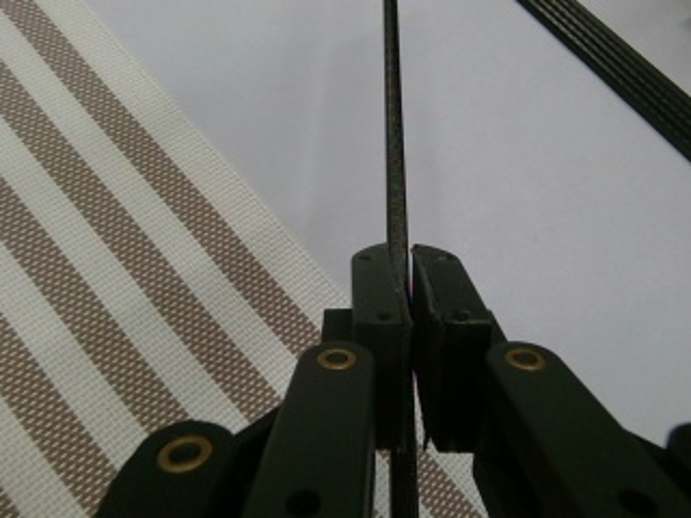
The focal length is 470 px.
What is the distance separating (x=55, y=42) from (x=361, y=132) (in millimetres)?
119

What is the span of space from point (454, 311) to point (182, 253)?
10.5 centimetres

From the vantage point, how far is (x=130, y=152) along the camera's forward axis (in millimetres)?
165

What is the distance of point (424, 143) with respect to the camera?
0.186 metres

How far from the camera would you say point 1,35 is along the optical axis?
0.571ft

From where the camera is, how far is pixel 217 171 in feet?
0.549

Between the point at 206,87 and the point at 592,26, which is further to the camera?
the point at 592,26

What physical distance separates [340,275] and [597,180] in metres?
0.119

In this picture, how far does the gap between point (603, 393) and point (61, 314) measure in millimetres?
179

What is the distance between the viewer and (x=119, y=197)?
0.158 m

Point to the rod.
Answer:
(394, 130)

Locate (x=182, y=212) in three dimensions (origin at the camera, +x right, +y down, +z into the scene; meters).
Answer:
(-0.055, -0.016, 0.160)

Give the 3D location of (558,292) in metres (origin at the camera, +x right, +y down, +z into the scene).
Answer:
(0.079, 0.012, 0.171)

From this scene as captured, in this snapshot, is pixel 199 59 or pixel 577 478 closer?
pixel 577 478

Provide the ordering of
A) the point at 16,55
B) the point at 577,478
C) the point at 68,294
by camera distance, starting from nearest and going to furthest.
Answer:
the point at 577,478 → the point at 68,294 → the point at 16,55

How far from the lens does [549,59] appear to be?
21.4 centimetres

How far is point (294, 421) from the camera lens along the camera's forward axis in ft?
0.191

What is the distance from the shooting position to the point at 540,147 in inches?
7.66
